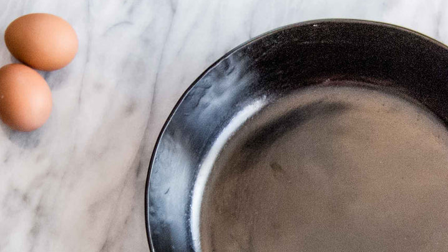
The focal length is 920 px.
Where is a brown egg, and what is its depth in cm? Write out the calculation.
Pixel: (42, 40)
Opposite edges: (4, 32), (77, 48)
Apparent size = sqrt((77 - 4)^2 + (48 - 32)^2) = 75 px
True size: about 5.7 cm
Depth = focal length * true size / apparent size = 920 * 5.7 / 75 = 69.9 cm
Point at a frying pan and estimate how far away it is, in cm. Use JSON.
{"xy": [331, 216], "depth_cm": 72.8}
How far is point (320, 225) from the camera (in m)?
0.73
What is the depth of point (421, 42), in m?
0.70
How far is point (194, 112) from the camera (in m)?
0.71
